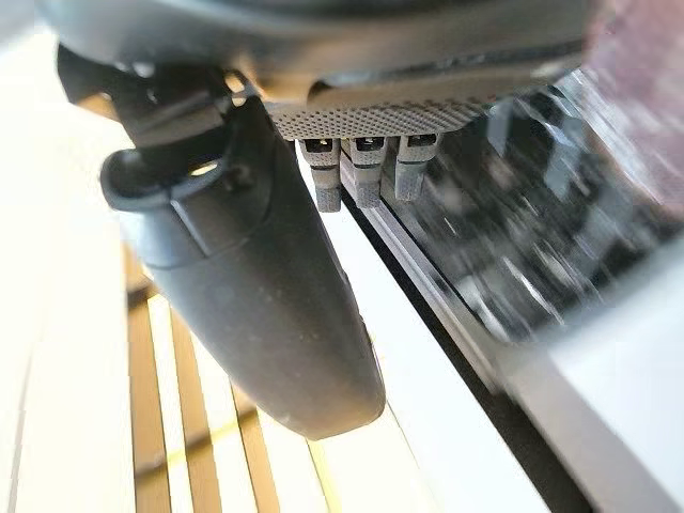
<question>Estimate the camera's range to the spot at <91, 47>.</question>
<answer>4.2 centimeters.</answer>
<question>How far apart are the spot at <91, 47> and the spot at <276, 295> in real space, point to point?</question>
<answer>4.5 centimeters.</answer>
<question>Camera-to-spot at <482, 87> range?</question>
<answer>6.1 centimeters.</answer>
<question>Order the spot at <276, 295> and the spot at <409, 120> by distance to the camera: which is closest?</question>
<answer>The spot at <276, 295>.</answer>
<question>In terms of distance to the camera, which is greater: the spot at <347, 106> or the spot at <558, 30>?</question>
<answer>The spot at <347, 106>.</answer>
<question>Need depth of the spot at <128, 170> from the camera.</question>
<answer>5.4 centimeters.</answer>
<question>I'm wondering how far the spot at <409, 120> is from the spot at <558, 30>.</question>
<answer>3.8 centimeters.</answer>
